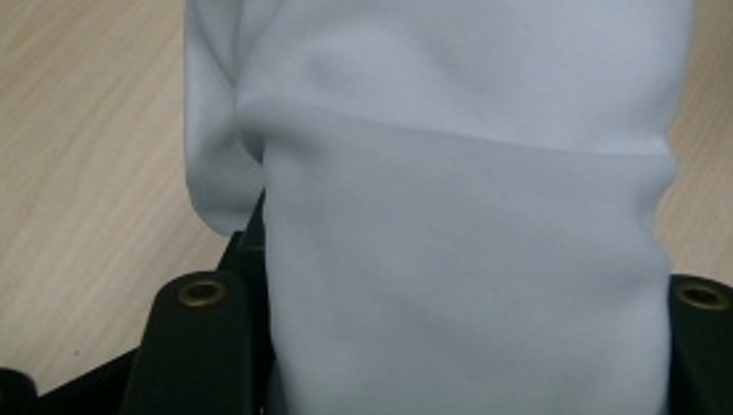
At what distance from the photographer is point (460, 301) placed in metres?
0.064

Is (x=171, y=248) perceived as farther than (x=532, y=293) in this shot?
Yes

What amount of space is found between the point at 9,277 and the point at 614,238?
0.254m

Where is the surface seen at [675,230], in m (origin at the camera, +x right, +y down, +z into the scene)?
(0.135, 0.010, 0.252)

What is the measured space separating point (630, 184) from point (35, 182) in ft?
0.848

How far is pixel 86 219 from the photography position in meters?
0.250

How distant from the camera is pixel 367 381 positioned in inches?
2.62

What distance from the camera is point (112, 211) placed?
25.1 cm

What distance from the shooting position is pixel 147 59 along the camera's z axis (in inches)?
10.65

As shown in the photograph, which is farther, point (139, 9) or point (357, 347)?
point (139, 9)

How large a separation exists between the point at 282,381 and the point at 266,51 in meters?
0.041

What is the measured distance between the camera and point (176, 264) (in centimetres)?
24.5

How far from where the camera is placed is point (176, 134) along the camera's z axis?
0.261 meters

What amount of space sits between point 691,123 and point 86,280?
10.97 inches

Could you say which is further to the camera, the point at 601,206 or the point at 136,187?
the point at 136,187

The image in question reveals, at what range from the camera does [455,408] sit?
0.214 ft

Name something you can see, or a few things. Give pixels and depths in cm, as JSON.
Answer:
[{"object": "bunched white cloth", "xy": [455, 158], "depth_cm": 6.4}]

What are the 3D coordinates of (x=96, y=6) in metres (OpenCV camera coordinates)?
(-0.133, -0.099, 0.278)
